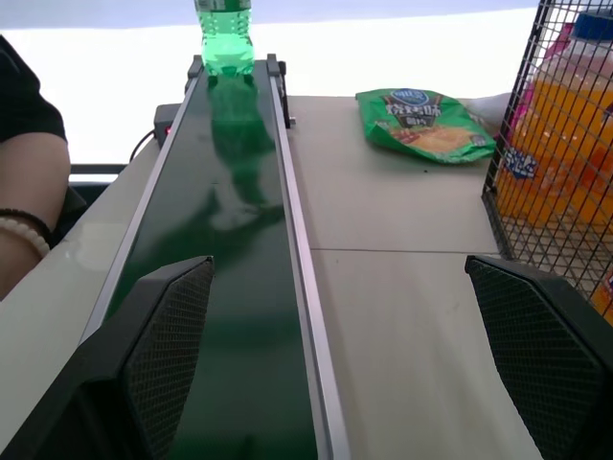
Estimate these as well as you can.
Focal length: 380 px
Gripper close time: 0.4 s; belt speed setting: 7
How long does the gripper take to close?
The gripper takes 0.4 s to close.
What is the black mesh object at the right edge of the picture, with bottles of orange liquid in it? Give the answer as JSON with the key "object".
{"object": "basket"}
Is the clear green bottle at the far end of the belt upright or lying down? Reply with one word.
Upright
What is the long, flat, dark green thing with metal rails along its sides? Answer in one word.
Conveyor
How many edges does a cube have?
A cube has 12 edges.
Distance, the green snack bag at (x=425, y=111) to the point at (x=510, y=347)? No need to be exact. Tell me briefly.
~44 cm
